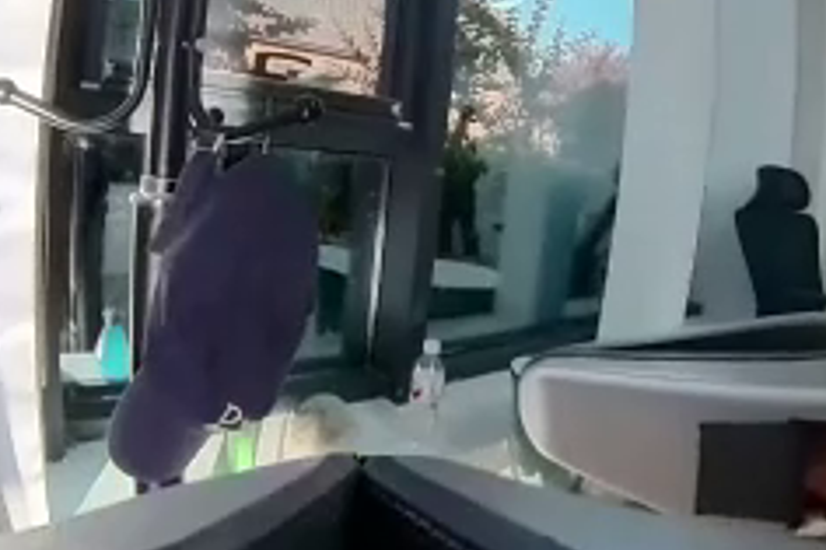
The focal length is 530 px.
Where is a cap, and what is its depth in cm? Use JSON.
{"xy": [218, 317], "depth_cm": 34.1}
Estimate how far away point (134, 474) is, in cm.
36.3
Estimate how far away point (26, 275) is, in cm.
56.9
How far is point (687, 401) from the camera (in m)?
0.086
